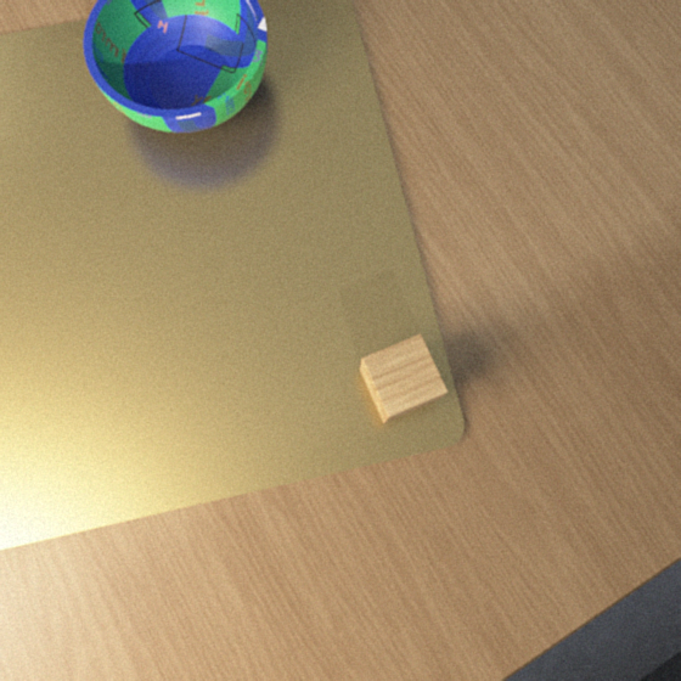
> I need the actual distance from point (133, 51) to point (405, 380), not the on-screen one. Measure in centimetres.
25.3
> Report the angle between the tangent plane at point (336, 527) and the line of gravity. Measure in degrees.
90
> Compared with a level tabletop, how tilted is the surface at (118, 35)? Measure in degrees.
65
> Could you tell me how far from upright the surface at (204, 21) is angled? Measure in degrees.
44
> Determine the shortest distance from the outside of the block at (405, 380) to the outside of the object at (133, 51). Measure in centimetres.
15.4
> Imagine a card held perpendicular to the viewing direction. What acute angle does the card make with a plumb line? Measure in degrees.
77
